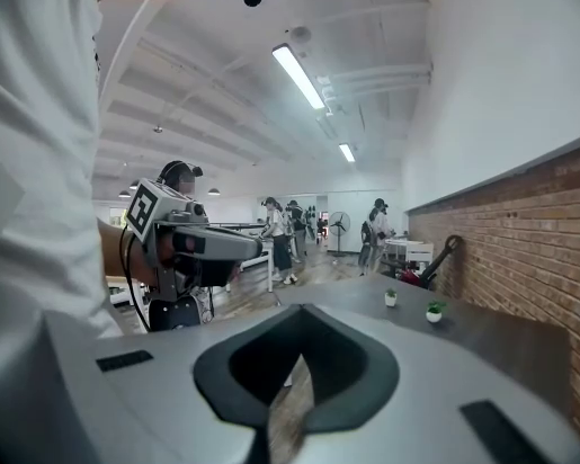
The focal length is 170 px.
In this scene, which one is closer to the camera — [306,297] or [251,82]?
[306,297]

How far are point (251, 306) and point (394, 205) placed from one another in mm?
4752

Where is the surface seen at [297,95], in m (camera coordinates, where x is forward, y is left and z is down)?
(2.514, -0.102, -2.450)

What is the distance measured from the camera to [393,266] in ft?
5.03

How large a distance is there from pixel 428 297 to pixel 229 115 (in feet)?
14.71

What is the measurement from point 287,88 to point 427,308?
3.37 metres

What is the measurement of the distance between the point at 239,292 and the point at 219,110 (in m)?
3.69

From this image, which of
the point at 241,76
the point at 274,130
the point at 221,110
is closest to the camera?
the point at 241,76

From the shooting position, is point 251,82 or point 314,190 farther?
point 314,190

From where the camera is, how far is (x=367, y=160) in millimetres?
4775

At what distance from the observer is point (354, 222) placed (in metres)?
5.11

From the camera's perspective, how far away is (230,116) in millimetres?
3342

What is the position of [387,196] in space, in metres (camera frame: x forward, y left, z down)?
(4.641, -3.000, -1.076)

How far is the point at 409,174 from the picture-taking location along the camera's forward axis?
3295 millimetres

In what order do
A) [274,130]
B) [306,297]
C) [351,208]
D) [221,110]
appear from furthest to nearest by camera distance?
1. [351,208]
2. [274,130]
3. [221,110]
4. [306,297]

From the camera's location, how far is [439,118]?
118.9 cm

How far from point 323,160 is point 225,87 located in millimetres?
3763

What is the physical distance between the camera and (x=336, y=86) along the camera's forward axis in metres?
1.61

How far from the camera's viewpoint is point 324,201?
5366mm

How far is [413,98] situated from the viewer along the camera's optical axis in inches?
71.95

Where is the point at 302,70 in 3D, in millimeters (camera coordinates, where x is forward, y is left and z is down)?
(1478, -108, -1858)

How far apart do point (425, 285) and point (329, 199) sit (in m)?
4.25
